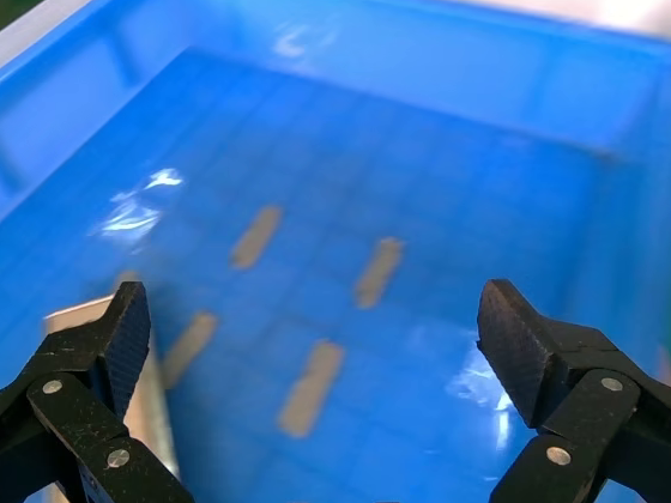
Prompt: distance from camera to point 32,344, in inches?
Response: About 9.8 in.

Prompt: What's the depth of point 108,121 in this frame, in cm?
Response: It's 36.1 cm away.

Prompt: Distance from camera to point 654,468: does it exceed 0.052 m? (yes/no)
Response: yes

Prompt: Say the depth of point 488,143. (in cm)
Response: The camera is 34.1 cm from point 488,143.

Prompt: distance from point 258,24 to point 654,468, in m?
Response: Just about 0.358 m.

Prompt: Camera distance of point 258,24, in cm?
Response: Looks like 37.4 cm.

